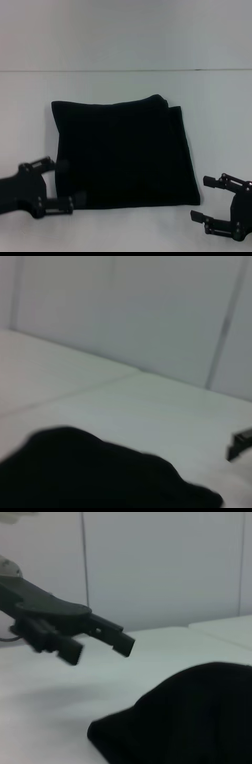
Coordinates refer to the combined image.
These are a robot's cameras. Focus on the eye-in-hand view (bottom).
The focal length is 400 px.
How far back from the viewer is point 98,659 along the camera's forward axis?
0.661m

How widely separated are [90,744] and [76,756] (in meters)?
0.022

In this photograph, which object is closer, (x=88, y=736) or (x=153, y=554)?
(x=88, y=736)

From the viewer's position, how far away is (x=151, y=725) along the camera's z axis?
16.30 inches

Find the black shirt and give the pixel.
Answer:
(239, 737)

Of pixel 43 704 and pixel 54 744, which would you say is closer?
pixel 54 744

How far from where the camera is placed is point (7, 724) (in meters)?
0.439

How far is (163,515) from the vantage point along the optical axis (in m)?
0.860

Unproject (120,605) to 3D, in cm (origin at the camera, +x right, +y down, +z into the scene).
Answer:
(-1.2, -7.2, 87.6)

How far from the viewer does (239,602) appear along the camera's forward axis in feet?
3.253

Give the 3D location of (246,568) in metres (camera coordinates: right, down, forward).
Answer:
(0.293, -0.169, 0.973)

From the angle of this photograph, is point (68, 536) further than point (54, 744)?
Yes

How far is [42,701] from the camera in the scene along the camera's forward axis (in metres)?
0.496

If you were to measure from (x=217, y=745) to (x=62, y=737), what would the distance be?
15.2cm

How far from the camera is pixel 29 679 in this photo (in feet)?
1.886

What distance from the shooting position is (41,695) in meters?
0.513

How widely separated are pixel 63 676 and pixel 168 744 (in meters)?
0.252

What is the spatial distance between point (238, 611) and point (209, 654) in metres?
0.369
